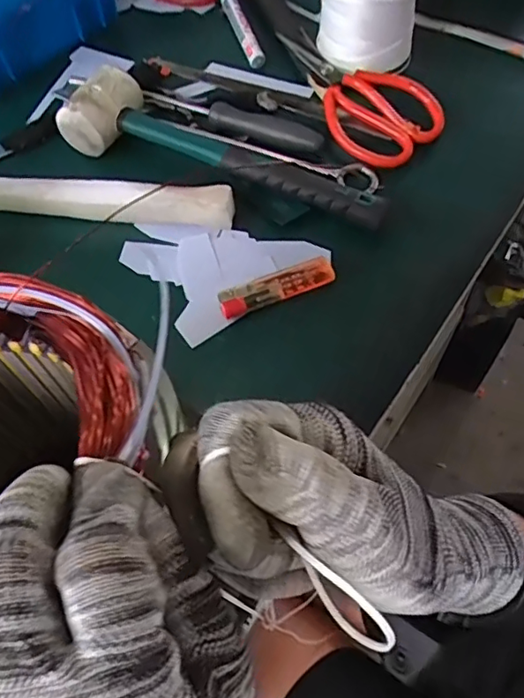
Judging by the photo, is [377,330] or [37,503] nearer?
[37,503]

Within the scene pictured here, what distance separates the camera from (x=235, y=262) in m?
0.43

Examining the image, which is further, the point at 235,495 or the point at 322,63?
the point at 322,63

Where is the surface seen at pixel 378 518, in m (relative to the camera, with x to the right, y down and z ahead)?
(0.035, 0.052, 0.171)

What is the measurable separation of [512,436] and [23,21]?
1.00 meters

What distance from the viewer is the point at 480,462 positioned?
1061mm

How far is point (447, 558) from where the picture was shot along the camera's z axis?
20.1cm

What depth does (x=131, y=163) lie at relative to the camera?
1.587ft

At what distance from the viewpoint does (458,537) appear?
213 millimetres

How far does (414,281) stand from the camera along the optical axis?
1.389 ft

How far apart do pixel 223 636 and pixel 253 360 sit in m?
0.26

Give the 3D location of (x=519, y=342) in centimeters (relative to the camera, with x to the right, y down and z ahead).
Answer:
(53.3, -1.4, 115.9)

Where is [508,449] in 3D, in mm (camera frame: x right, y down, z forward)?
(469, 190, 1064)

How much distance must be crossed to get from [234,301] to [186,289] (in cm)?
4.2

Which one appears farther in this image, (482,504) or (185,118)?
(185,118)

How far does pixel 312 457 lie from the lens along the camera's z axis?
165 mm

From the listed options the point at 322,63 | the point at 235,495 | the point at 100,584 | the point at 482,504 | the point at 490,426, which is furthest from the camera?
the point at 490,426

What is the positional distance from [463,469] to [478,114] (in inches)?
29.15

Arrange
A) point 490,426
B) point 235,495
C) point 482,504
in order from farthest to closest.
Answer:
point 490,426 → point 482,504 → point 235,495

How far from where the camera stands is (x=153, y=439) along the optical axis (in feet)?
0.71

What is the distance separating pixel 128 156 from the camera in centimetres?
48.3

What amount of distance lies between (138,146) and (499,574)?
41.6 centimetres

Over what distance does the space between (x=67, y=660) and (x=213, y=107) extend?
0.46 m
